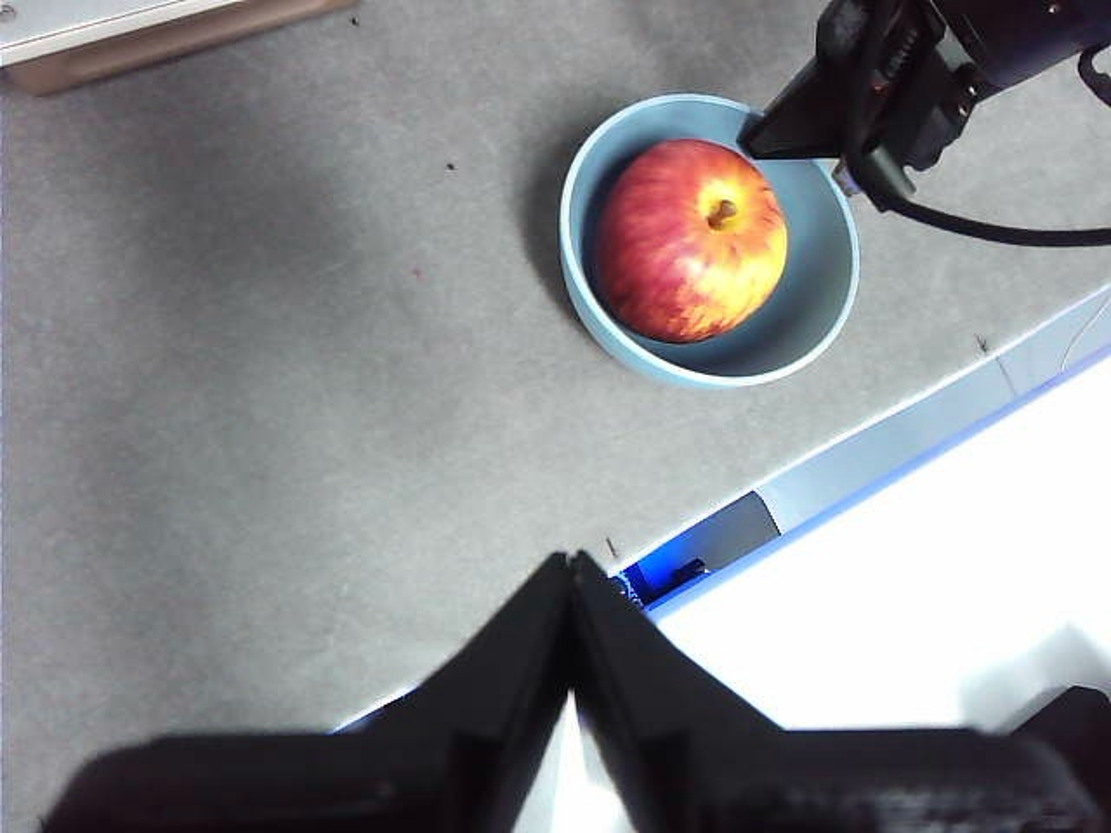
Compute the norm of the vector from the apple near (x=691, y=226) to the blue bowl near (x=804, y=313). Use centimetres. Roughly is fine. 6cm.
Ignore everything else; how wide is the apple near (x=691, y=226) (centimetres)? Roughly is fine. 7cm.
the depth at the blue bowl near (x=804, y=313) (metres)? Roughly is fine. 0.31m.
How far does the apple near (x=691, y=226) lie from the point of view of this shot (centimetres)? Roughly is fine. 29cm.
